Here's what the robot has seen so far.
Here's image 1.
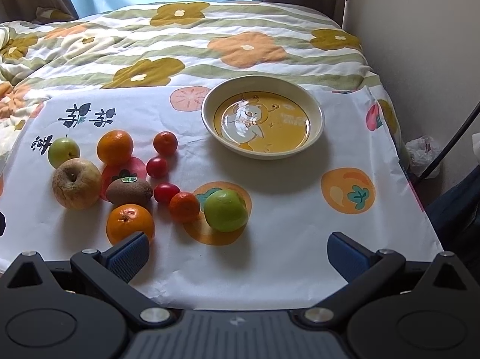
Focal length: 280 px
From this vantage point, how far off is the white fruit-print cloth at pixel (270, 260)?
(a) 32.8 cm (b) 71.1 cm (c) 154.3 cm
a
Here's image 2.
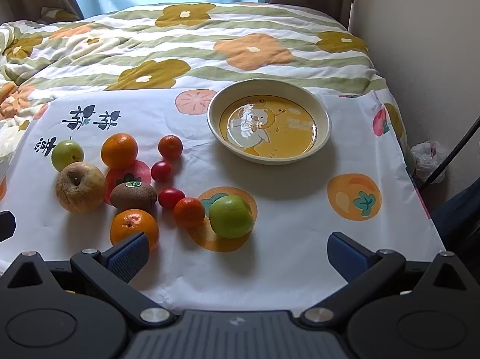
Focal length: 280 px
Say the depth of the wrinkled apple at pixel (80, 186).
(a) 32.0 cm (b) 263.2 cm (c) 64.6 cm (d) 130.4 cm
a
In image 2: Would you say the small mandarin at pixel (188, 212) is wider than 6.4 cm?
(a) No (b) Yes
a
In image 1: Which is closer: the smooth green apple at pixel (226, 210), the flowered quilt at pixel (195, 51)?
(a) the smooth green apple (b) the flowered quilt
a
